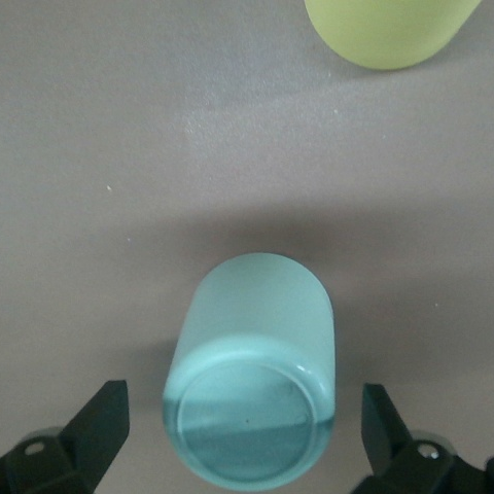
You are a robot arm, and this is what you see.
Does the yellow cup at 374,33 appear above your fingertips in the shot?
Yes.

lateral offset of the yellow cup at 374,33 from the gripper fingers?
5cm to the right.

